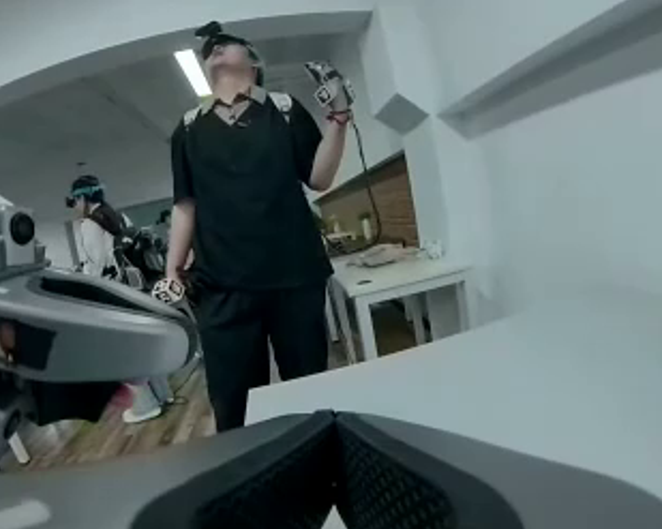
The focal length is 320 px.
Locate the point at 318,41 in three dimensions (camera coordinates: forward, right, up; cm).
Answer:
(314.3, -15.3, 245.4)

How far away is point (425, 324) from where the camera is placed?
2.096 m

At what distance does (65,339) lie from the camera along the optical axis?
10.9cm

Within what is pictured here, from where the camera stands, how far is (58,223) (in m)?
4.408

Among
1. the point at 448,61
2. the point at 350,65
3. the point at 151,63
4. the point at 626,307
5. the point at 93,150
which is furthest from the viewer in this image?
the point at 93,150

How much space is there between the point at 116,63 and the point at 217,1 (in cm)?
60.3

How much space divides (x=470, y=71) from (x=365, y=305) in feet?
3.409

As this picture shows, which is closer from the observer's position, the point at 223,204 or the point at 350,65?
the point at 223,204

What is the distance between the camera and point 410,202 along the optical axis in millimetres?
2429

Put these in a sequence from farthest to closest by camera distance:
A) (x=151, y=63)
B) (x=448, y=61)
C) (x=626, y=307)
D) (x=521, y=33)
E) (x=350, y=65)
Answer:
(x=151, y=63), (x=350, y=65), (x=448, y=61), (x=521, y=33), (x=626, y=307)

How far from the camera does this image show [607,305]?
0.633 m

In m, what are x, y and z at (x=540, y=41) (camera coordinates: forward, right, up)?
(0.750, 0.629, 0.671)

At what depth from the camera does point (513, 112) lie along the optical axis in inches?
44.87

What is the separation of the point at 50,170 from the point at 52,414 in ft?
20.870

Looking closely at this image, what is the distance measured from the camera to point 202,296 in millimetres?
1003

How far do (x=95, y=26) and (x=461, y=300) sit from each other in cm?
218.1

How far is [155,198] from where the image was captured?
5422mm

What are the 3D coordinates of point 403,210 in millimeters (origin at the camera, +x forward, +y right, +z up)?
(2566, 591, 436)

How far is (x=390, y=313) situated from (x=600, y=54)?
246.8 cm

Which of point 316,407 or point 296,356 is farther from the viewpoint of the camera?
point 296,356

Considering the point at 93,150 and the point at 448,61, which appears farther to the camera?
the point at 93,150

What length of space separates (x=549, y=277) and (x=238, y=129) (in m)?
1.273

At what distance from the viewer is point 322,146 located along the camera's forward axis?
976mm
